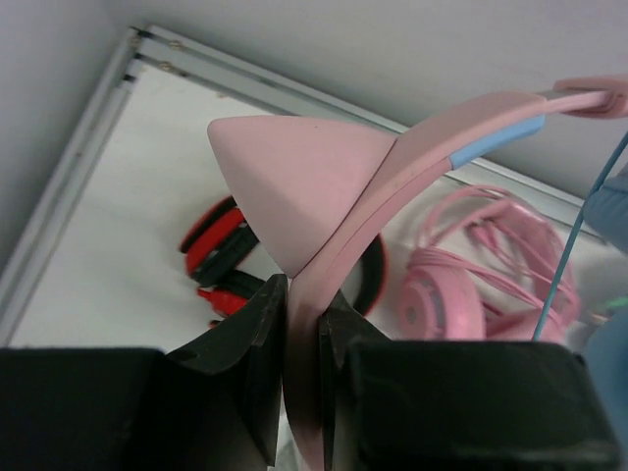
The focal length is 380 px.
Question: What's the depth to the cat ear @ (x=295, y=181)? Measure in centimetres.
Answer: The depth is 10.8 centimetres.

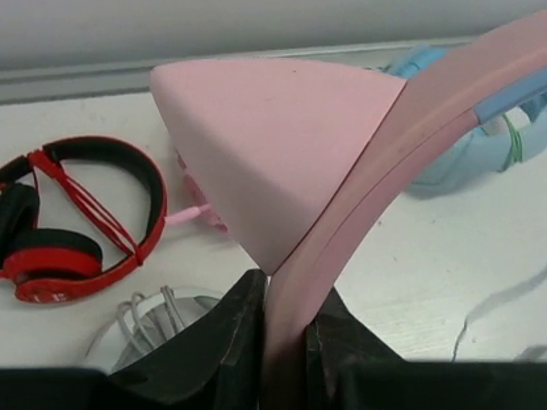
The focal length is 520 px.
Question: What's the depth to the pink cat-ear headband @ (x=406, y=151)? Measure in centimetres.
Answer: The depth is 9.6 centimetres.

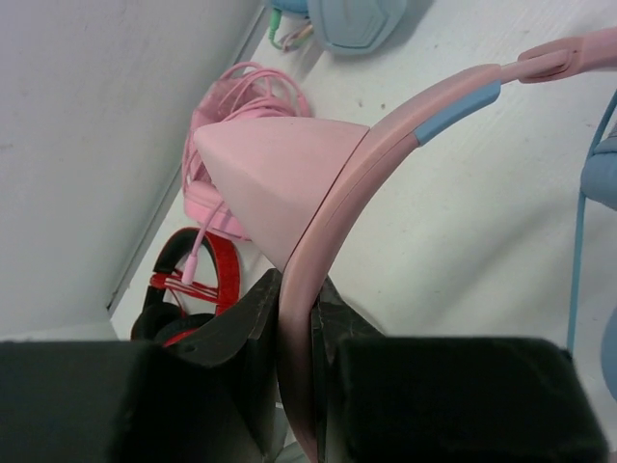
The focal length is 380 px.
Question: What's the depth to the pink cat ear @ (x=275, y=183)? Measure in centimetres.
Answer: The depth is 10.9 centimetres.

